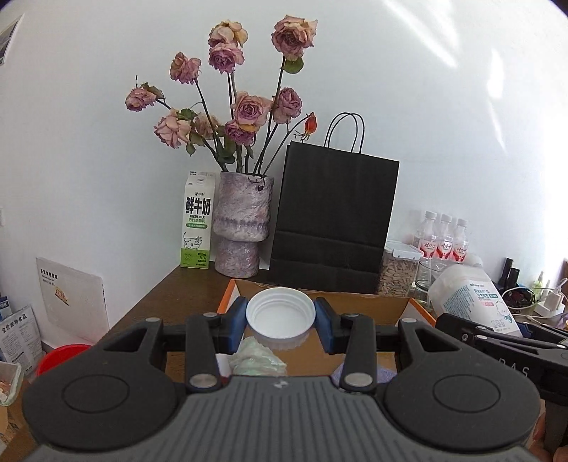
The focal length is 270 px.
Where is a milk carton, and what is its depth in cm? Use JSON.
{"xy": [200, 186], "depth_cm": 59.9}
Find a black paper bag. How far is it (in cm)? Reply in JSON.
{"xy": [336, 196], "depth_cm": 58.2}
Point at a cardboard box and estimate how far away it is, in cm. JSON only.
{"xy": [306, 360], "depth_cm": 36.5}
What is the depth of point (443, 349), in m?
0.07
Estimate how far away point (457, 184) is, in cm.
66.2
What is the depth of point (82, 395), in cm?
4.1
